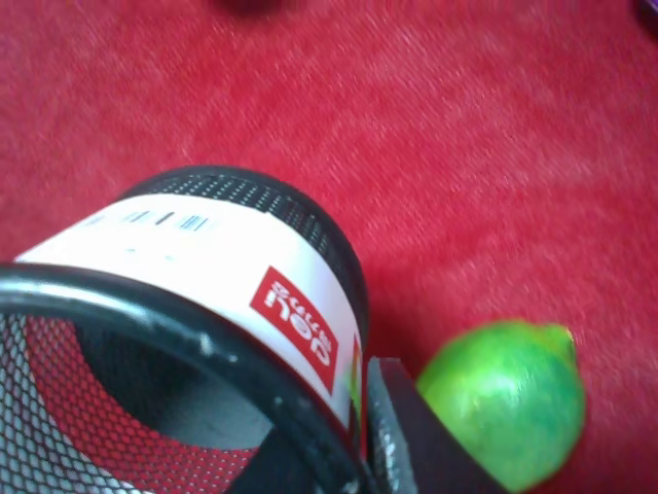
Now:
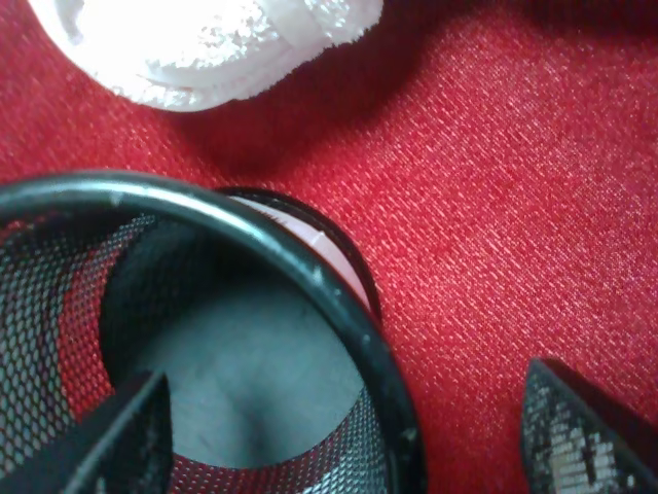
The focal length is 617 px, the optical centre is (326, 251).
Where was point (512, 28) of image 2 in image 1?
out of view
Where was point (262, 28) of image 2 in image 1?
out of view
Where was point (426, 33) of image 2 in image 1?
out of view
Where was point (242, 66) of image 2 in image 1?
out of view
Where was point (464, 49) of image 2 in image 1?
out of view
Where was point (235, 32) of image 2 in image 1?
out of view
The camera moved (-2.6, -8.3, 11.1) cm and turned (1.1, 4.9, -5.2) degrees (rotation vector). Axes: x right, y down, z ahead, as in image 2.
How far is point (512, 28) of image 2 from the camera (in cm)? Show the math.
Match in image 1: out of view, so can't triangulate
Depth ≈ 16.6 cm
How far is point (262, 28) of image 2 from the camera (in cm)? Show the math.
Match in image 1: out of view, so can't triangulate
Depth ≈ 11.5 cm
